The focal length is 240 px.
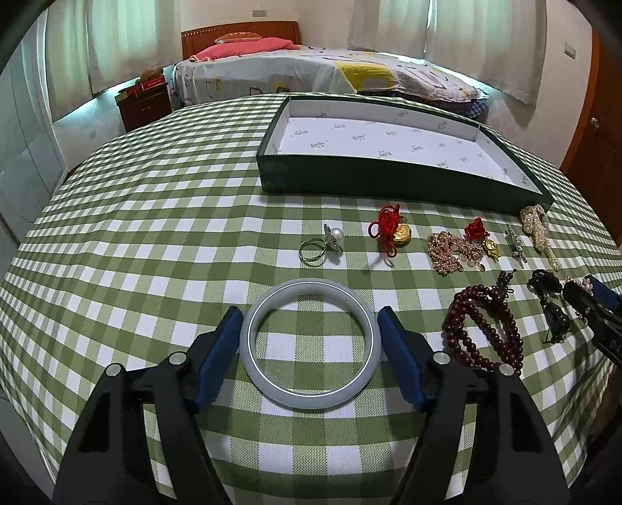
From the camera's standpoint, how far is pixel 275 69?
61.3 centimetres

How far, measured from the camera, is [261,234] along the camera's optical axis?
0.163 metres

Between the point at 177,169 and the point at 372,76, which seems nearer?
the point at 177,169

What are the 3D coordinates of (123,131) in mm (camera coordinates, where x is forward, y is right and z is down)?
(1519, -1765, -1122)

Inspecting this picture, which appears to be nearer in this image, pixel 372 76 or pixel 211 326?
pixel 211 326

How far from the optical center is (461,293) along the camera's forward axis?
12.3 cm

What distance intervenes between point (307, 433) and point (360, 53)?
2.007 metres

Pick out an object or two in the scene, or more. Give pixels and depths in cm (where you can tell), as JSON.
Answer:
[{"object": "shallow green box", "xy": [350, 177], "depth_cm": 17.7}, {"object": "pale jade bangle", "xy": [310, 400]}, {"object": "table", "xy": [156, 218], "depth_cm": 17.6}, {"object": "dark bedside cabinet", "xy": [144, 107], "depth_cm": 132.5}, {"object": "bed", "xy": [311, 74], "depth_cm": 52.6}]

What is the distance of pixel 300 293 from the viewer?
130 millimetres

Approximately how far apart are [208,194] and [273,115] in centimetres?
22.2

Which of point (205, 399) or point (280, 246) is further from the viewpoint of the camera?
point (280, 246)

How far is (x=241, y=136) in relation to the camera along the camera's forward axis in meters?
0.278

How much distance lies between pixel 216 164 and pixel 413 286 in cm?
22.1

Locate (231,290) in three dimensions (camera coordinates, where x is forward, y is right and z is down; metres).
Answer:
(0.133, -0.047, 0.023)

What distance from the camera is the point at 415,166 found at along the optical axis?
0.164m

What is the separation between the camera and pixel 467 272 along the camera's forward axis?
0.143 meters

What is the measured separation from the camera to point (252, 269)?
143 mm

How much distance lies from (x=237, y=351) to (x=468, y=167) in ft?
1.038
